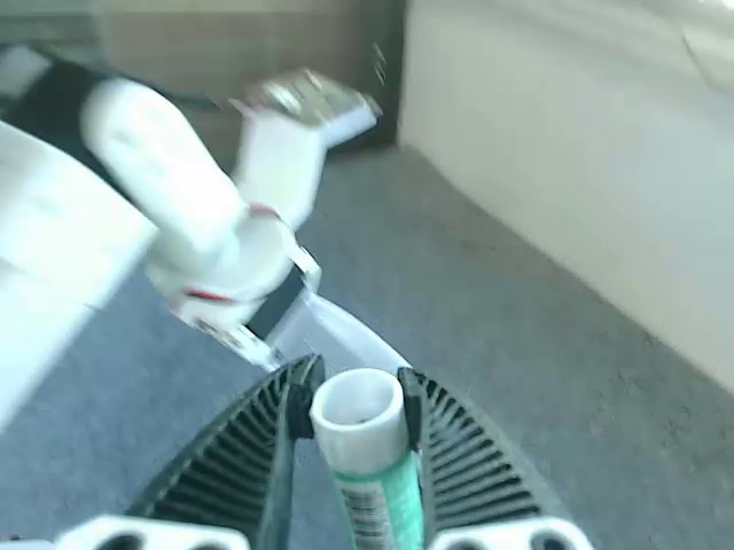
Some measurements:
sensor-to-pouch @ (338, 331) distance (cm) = 23.9
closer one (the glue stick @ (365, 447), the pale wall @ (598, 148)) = glue stick
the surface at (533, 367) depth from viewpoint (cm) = 49.1
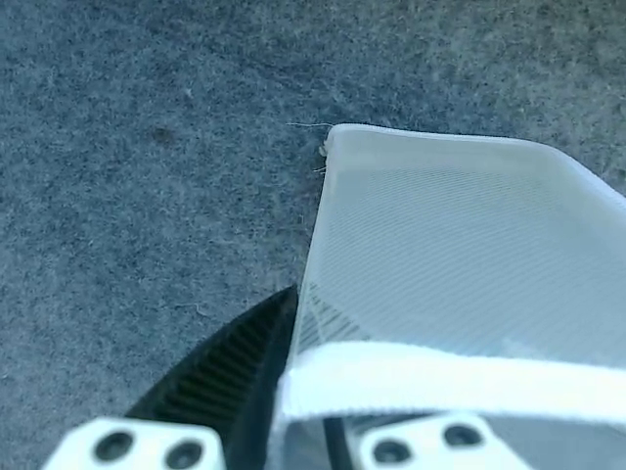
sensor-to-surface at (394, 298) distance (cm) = 24.9
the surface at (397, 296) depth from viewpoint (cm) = 24.9
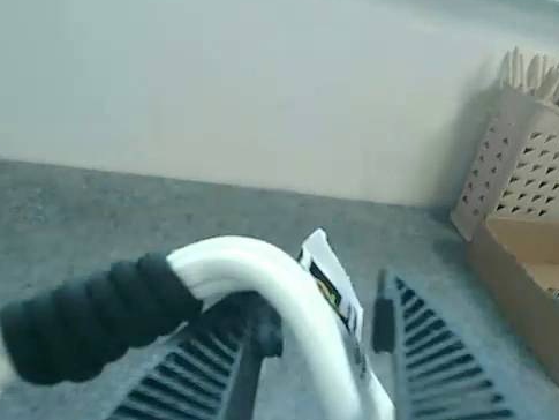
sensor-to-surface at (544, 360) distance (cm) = 39.8
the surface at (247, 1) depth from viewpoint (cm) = 45.5
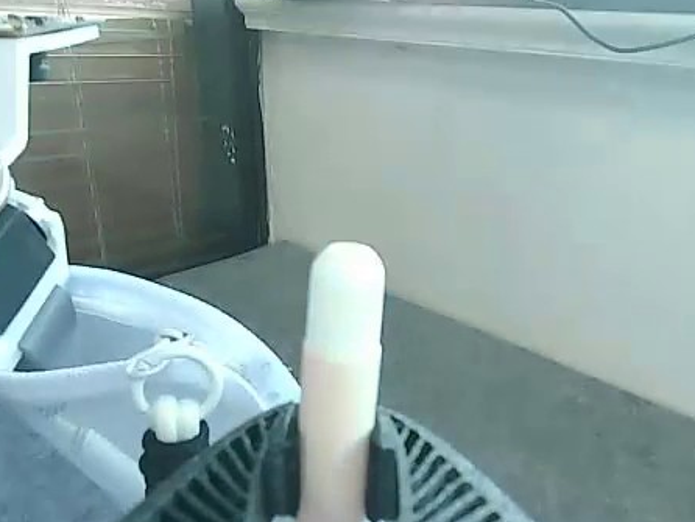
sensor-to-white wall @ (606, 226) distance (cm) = 51.1
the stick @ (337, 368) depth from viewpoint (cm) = 11.2
